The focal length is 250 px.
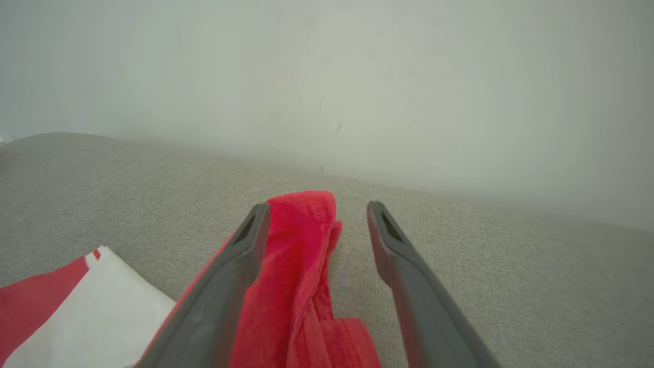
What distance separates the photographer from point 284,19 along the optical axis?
34.0cm

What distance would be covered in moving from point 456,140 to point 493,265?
240mm

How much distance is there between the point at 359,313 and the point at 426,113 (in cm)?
31.2

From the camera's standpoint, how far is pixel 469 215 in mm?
245

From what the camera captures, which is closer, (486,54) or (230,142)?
(486,54)

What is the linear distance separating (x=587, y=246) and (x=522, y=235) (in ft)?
0.18

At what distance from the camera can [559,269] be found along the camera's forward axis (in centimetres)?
19.4

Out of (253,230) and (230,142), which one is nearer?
(253,230)

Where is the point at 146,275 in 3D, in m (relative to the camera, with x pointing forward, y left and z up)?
(0.198, 0.145, -0.057)

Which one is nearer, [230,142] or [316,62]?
[316,62]

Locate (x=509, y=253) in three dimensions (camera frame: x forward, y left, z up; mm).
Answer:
(207, -153, -41)

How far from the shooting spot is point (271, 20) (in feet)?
1.13

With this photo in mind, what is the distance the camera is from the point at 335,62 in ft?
1.17

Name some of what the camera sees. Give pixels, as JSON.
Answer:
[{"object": "red cloth", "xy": [296, 266]}]

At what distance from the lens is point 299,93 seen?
0.40 meters

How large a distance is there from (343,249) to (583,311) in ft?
0.58

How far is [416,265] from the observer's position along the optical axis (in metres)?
0.08

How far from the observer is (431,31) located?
0.31 m
